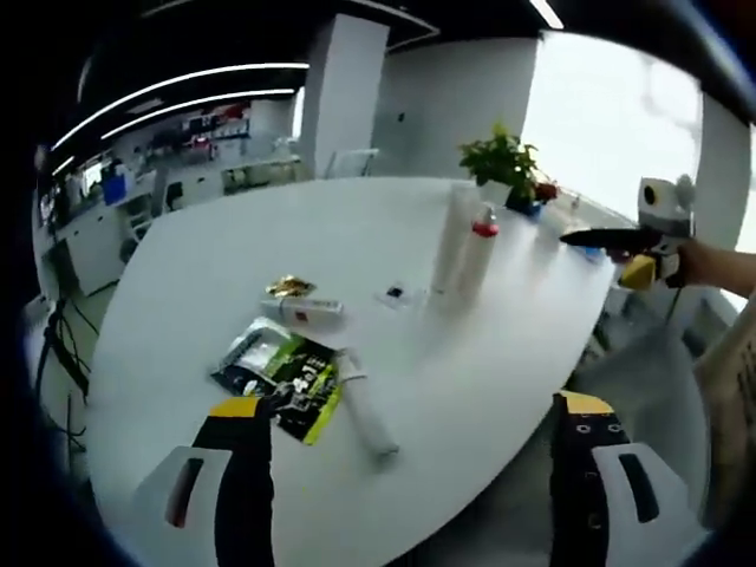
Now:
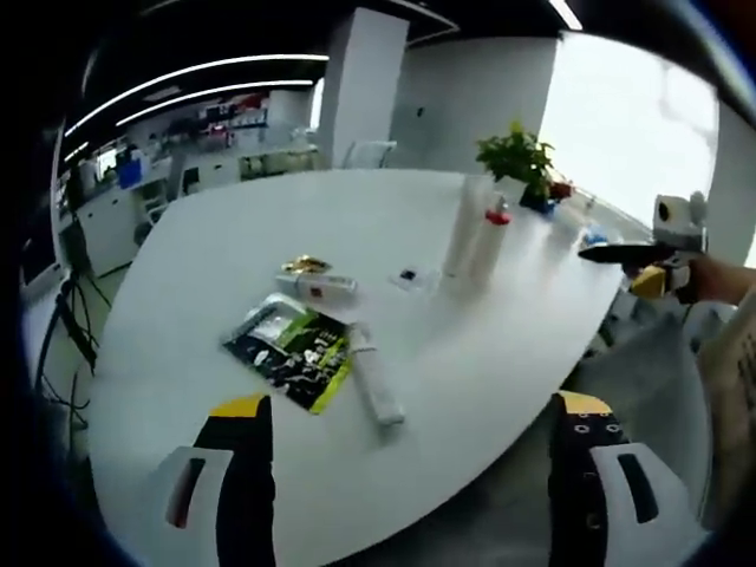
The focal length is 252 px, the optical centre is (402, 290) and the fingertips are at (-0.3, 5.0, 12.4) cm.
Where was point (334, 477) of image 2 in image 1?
[333, 507]
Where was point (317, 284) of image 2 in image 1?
[301, 308]
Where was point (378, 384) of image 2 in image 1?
[370, 413]
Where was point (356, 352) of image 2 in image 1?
[346, 381]
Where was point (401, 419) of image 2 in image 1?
[396, 449]
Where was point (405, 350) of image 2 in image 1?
[397, 373]
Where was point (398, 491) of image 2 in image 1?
[398, 517]
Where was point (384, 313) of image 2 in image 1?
[372, 335]
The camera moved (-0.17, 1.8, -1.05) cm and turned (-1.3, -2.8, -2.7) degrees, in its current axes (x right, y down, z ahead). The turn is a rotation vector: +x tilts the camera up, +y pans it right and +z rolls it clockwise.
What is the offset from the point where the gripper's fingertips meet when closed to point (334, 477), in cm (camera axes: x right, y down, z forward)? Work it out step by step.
Match in image 1: (333, 507)
Lens distortion: too large to triangulate
Estimated depth ~ 16.2 cm
Right of the camera ~ -5.7 cm
Down from the camera ~ 15.7 cm
From the fingertips = (right, down, depth) - fingertips = (-5.7, 15.7, 16.2) - (-0.3, 5.0, 12.4) = (-5.4, 10.7, 3.8) cm
Between the fingers? no
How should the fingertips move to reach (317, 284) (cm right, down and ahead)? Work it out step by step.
Match in image 1: (301, 308)
Lens distortion: too large to triangulate
Estimated depth ~ 32.7 cm
Right of the camera ~ -11.5 cm
Down from the camera ~ -0.9 cm
From the fingertips = (right, down, depth) - fingertips = (-11.5, -0.9, 32.7) - (-0.3, 5.0, 12.4) = (-11.2, -5.9, 20.3) cm
Between the fingers? no
